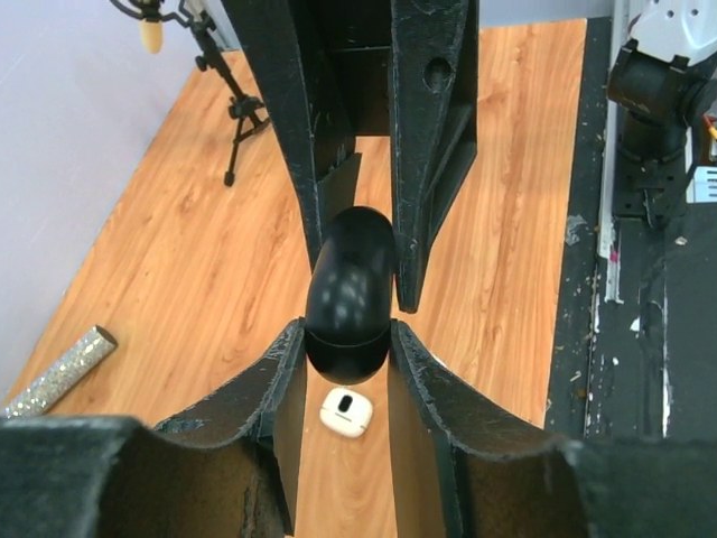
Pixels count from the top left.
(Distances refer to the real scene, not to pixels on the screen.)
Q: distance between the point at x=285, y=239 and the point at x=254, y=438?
60.9 cm.
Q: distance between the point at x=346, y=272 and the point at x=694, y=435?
43.6 cm.
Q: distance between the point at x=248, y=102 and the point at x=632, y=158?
52.8 cm.
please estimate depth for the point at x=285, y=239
66.6 cm.
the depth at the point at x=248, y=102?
73.2 cm.
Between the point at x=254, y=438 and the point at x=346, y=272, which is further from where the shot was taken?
The point at x=346, y=272.
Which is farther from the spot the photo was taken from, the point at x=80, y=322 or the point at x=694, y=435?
The point at x=80, y=322.
